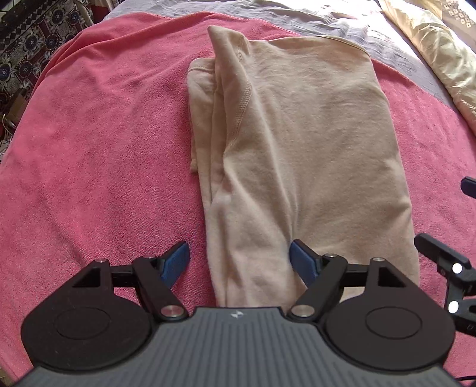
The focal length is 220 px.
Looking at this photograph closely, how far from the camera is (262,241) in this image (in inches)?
5.69

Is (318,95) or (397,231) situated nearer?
(397,231)

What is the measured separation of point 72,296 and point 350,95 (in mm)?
244

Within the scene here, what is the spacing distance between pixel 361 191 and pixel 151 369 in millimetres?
181

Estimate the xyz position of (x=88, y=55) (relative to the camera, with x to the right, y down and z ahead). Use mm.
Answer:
(-212, -196, 213)

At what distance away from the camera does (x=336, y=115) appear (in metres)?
0.181

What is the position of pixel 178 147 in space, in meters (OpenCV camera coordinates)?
(-0.052, -0.041, 0.186)

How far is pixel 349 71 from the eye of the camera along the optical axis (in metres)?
0.186

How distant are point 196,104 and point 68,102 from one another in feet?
0.588

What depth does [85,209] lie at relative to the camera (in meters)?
0.163

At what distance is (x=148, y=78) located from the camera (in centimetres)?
20.9

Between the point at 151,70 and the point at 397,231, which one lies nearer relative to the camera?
the point at 397,231

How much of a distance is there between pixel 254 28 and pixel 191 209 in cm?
25.6

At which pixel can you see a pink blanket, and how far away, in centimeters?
(98, 143), 18.4 centimeters

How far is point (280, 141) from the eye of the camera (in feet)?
0.564

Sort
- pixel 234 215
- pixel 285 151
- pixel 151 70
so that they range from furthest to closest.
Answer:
pixel 151 70, pixel 285 151, pixel 234 215

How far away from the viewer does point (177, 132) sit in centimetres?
19.2

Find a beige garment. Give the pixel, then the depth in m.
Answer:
(297, 143), 0.174 m

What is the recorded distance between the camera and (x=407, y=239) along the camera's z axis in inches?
6.01
